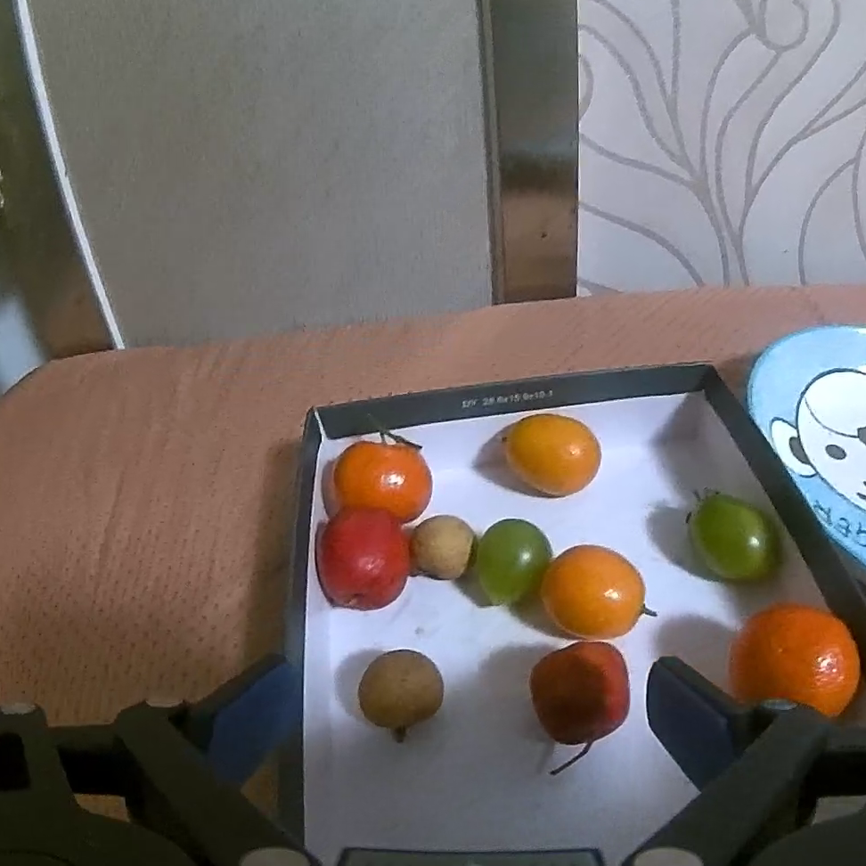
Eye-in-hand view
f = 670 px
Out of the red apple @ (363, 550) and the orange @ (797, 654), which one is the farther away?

the red apple

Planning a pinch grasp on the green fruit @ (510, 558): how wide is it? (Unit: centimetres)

2.7 cm

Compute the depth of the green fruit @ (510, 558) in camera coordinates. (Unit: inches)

8.6 in

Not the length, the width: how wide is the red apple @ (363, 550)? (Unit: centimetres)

3.2 cm

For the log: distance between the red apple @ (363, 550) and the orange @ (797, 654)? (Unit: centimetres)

13.8 cm

